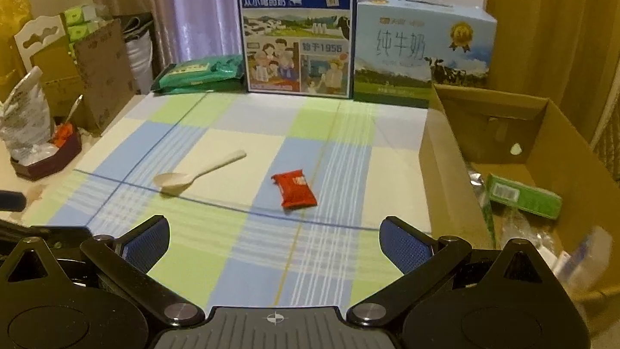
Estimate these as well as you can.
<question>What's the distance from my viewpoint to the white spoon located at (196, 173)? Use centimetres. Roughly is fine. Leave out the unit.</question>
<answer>48</answer>
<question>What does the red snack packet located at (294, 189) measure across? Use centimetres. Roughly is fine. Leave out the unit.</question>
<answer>4</answer>
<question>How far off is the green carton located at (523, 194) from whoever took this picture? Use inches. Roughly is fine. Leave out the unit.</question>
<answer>13</answer>
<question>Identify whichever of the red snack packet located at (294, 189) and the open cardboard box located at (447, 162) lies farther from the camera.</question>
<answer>red snack packet</answer>
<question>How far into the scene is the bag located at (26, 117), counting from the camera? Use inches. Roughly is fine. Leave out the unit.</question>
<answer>38</answer>
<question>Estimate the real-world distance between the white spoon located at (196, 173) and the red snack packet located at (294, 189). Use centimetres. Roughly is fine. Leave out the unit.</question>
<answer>16</answer>
